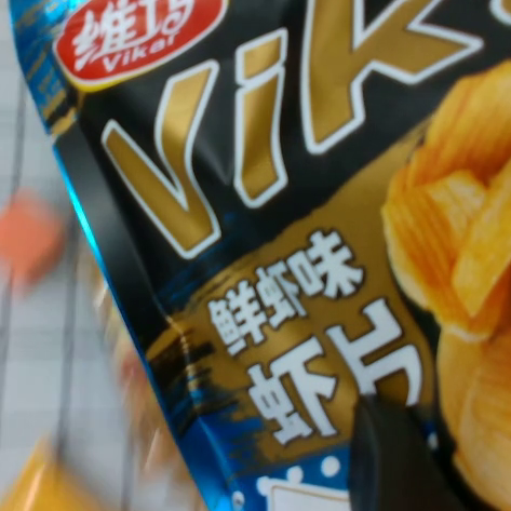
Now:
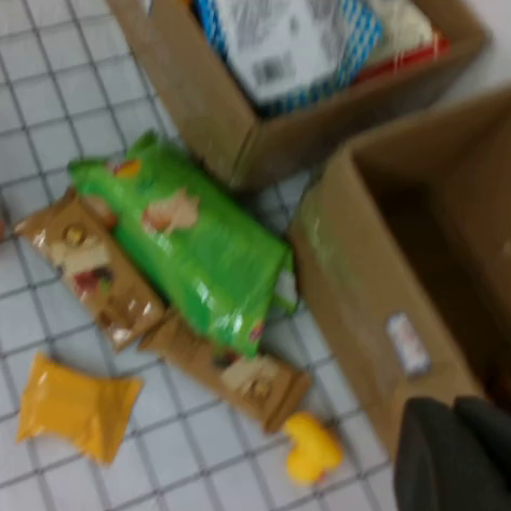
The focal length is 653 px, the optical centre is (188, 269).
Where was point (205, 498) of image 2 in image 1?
out of view
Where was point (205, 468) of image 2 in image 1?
out of view
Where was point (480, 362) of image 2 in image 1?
out of view
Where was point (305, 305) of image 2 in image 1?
hidden
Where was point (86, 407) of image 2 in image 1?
out of view
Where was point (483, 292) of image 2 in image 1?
out of view
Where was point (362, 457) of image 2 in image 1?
out of view
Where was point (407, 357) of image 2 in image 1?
out of view
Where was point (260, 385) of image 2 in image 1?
out of view
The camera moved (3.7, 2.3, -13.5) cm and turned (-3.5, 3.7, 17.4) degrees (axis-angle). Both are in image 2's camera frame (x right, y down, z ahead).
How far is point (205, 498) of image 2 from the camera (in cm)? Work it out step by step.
Match in image 1: out of view, so can't triangulate
Estimated depth ≈ 51.2 cm
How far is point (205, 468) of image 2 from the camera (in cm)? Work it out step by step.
Match in image 1: out of view, so can't triangulate
Estimated depth ≈ 52.0 cm
